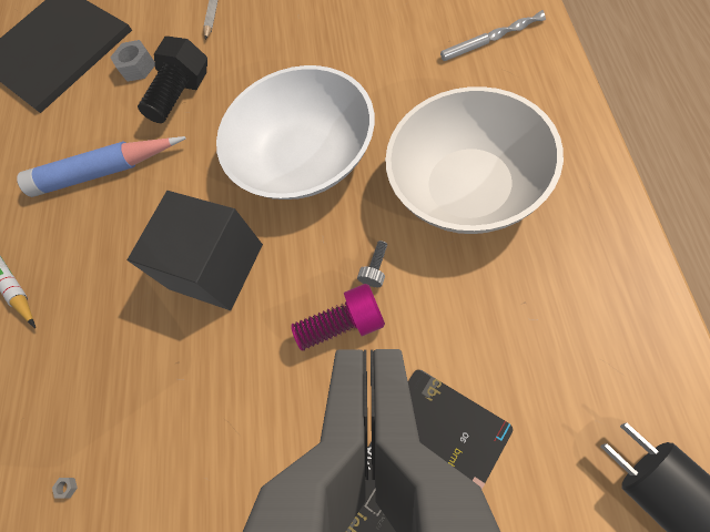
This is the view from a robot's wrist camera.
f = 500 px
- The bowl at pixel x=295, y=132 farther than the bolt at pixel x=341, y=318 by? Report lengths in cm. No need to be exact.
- 7 centimetres.
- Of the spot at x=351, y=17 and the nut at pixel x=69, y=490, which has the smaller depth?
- The nut at pixel x=69, y=490.
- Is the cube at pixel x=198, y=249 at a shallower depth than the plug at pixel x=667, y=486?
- No.
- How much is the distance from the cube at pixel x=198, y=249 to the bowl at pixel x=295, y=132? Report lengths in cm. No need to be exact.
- 11 centimetres.
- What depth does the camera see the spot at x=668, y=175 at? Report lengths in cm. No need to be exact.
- 110 centimetres.
